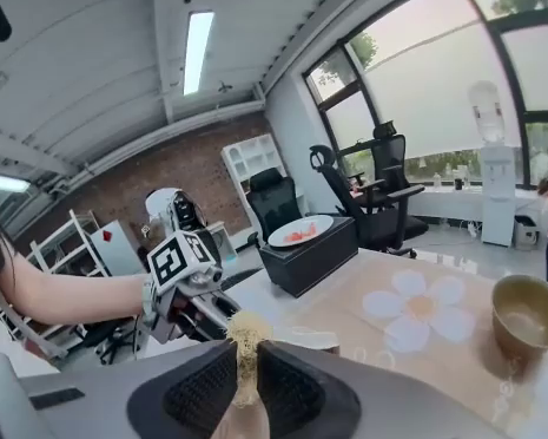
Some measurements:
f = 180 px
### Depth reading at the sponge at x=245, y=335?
0.09 metres

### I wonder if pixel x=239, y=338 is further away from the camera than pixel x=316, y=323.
nope

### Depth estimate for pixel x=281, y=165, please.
3.57 metres

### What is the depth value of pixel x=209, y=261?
0.26 metres

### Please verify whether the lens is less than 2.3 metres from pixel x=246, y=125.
nope

